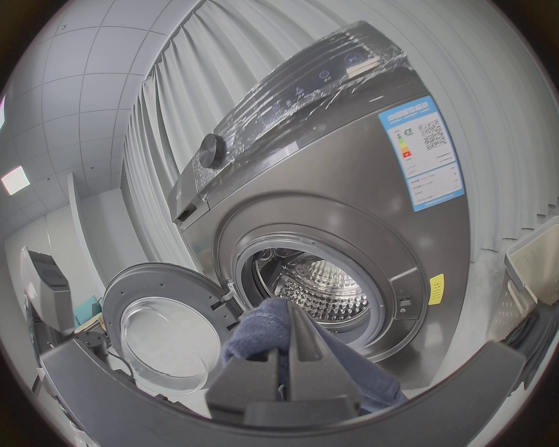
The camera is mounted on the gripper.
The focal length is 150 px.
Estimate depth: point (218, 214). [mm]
283 millimetres

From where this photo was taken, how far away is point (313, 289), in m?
0.558 metres

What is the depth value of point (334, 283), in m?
0.540 metres

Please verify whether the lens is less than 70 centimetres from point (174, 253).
no

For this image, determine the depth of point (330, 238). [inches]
8.1 inches

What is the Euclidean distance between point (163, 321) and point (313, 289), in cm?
51.3 centimetres

